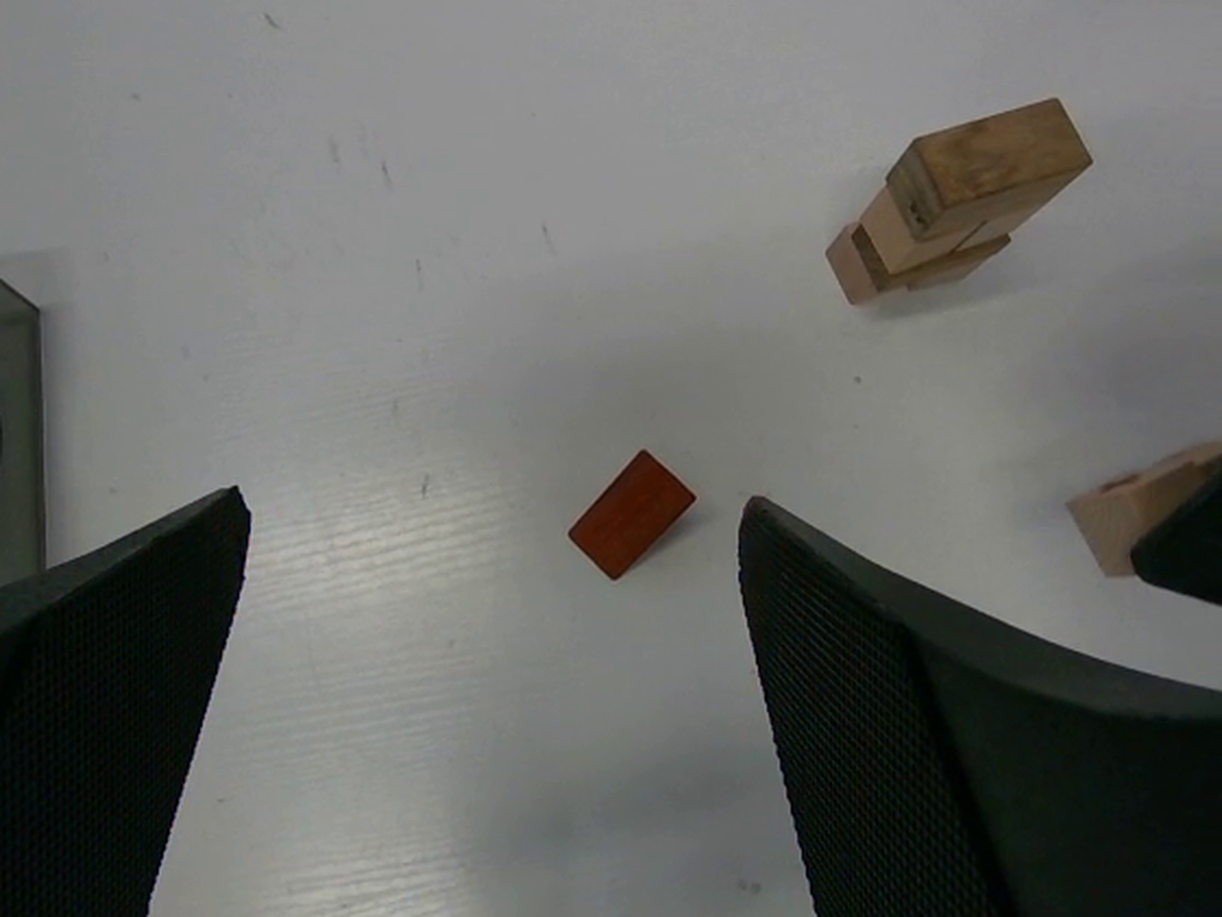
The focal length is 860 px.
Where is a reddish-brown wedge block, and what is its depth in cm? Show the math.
Location: (643, 502)
Opposite edges: (605, 491), (656, 539)
Size in the image = sqrt((656 - 605)**2 + (539 - 491)**2) = 70 px
Actual size ~ 2.9 cm
Depth = focal length * actual size / size in the image = 860 * 2.9 / 70 = 35.6 cm
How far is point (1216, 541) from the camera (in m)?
0.249
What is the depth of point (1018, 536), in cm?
37.9
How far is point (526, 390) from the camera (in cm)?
39.6
